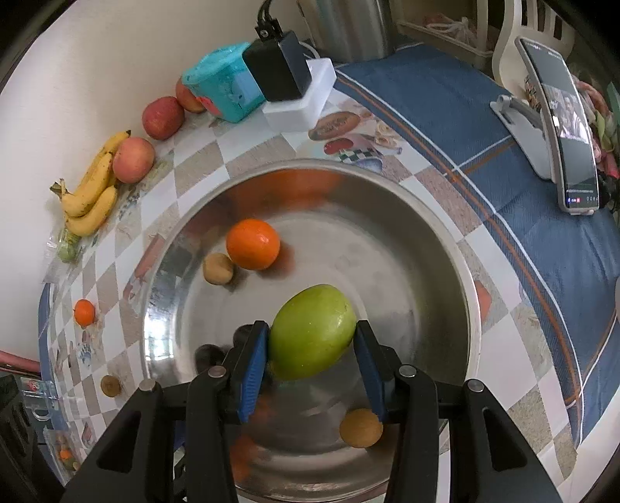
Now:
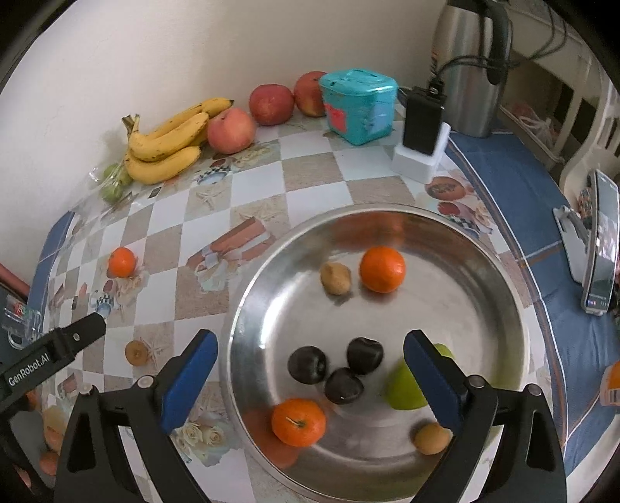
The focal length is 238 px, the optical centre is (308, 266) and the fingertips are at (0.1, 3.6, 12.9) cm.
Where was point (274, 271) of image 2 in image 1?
[166, 281]
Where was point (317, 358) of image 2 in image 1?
[209, 356]
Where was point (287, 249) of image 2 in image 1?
[169, 257]
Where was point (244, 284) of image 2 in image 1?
[144, 303]
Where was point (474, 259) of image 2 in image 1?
[365, 194]
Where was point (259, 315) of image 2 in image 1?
[165, 327]
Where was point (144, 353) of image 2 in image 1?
[115, 384]
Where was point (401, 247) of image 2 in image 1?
[284, 211]
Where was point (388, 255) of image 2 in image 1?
[246, 228]
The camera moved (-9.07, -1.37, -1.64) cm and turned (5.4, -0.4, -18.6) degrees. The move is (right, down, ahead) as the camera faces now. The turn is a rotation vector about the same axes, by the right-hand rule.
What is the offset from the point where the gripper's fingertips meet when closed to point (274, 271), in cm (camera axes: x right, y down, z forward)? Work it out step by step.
In image 1: (166, 281)
Lens distortion: too large to triangulate
Depth ≈ 18.9 cm
Right of the camera = (x - centre x) · depth / focal length = (274 - 308) · 18.9 / 238 = -2.7 cm
Down from the camera = (y - centre y) · depth / focal length = (271 - 266) · 18.9 / 238 = 0.4 cm
Offset = (right, down, depth) - fingertips = (-2.7, 0.4, 18.9) - (0.1, 3.6, 12.9) = (-2.8, -3.2, 6.0) cm
Would the fingertips close on that exact spot? no
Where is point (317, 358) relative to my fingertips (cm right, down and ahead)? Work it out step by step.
In image 1: (209, 356)
Lens distortion: too large to triangulate
Depth ≈ 15.7 cm
Right of the camera ≈ 0.6 cm
Down from the camera ≈ 6.4 cm
Offset = (right, down, depth) - fingertips = (0.6, 6.4, 15.7) - (0.1, 3.6, 12.9) = (0.5, 2.8, 2.8) cm
Would the fingertips close on that exact spot? no
